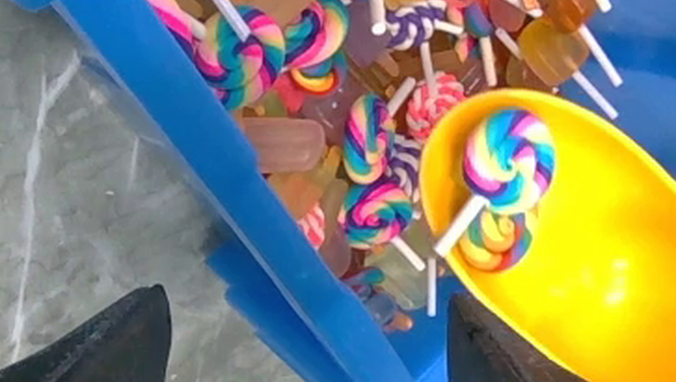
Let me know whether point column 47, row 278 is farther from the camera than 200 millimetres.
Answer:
yes
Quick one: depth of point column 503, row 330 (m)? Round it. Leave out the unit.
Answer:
0.12
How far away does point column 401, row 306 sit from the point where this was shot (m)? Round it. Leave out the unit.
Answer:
0.28
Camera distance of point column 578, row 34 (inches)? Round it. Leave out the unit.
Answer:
10
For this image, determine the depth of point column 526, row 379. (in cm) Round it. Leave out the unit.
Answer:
10
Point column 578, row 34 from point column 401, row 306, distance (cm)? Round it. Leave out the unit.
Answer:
11
